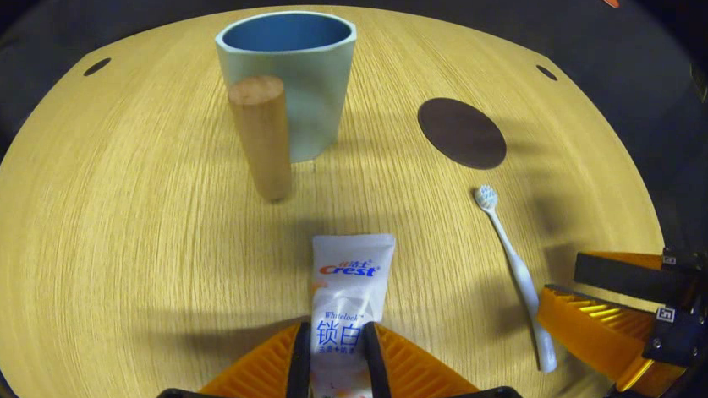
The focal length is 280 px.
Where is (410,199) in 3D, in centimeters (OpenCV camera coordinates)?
(4.4, 0.0, 20.7)

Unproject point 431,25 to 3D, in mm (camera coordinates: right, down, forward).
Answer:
(160, -398, 420)

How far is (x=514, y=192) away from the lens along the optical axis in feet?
0.75

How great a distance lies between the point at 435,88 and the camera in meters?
0.29

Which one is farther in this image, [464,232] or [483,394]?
[464,232]

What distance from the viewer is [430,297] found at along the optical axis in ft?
0.56

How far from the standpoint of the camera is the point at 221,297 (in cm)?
15.1

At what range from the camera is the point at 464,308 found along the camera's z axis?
17.0cm

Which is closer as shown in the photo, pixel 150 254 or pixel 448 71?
pixel 150 254

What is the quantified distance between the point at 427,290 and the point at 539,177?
20.0 centimetres

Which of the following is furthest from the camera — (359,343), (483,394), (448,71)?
(448,71)

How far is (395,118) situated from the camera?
0.819 feet

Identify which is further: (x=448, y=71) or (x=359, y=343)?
(x=448, y=71)

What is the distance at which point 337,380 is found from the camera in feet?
0.39

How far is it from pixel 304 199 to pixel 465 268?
13.4cm

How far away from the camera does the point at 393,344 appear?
0.12 metres

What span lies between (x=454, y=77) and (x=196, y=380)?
17.81 inches

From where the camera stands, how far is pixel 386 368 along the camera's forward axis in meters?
0.09

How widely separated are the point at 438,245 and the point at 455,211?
0.04m

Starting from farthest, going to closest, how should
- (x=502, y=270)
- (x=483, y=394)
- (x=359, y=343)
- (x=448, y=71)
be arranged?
(x=448, y=71), (x=502, y=270), (x=359, y=343), (x=483, y=394)

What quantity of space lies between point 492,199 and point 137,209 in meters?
0.30

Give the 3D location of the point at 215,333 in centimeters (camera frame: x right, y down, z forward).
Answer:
(-9.0, 9.8, 13.8)

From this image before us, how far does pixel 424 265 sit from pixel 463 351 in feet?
0.26
